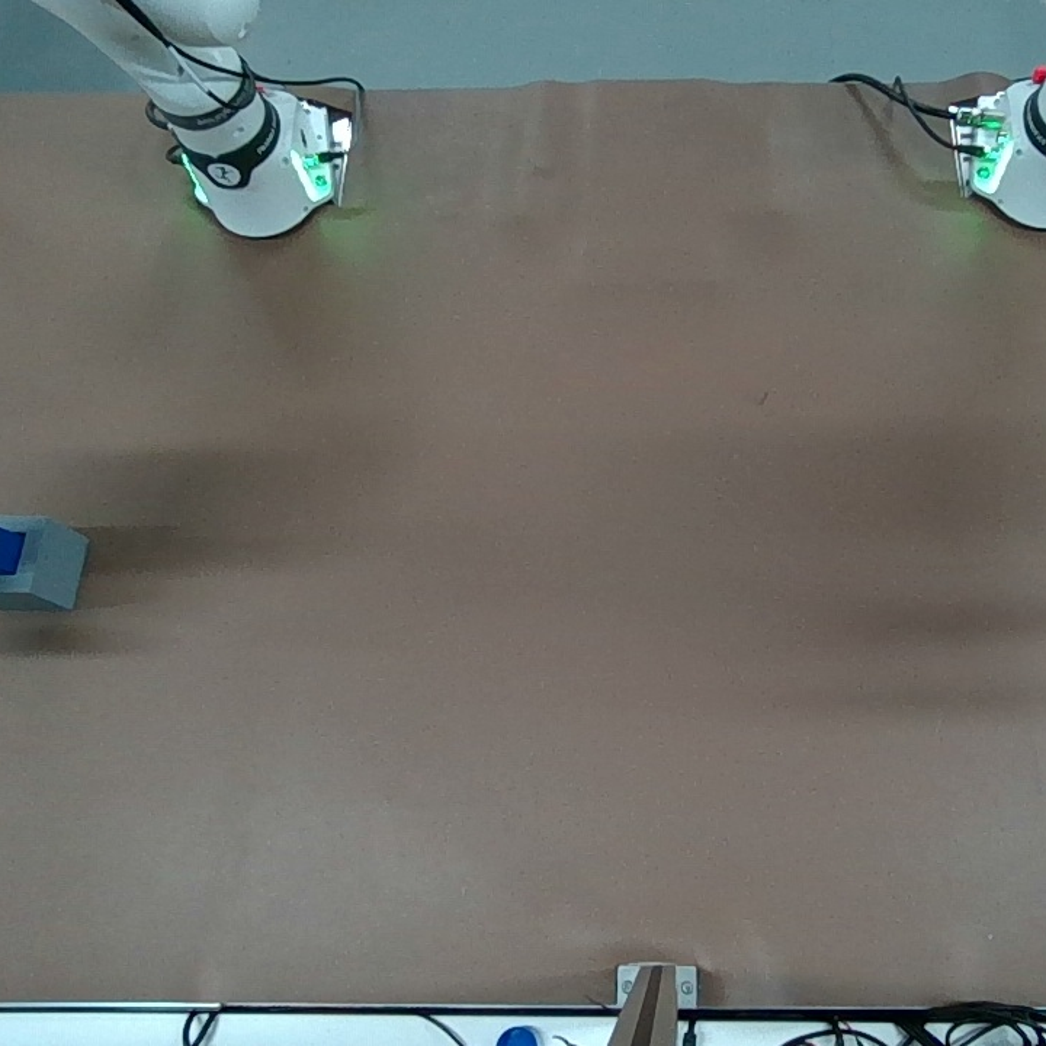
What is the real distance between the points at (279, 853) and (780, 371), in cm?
80.3
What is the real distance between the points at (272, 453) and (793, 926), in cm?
81.6
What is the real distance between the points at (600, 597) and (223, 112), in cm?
71.3
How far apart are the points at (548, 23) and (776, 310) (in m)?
1.68
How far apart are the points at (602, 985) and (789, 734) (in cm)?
32.1
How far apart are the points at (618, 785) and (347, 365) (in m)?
0.63
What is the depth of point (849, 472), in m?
1.16
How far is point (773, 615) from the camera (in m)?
1.10
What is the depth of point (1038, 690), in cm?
105.9
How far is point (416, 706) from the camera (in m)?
1.07
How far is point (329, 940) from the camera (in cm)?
98.7
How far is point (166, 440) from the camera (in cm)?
119.0
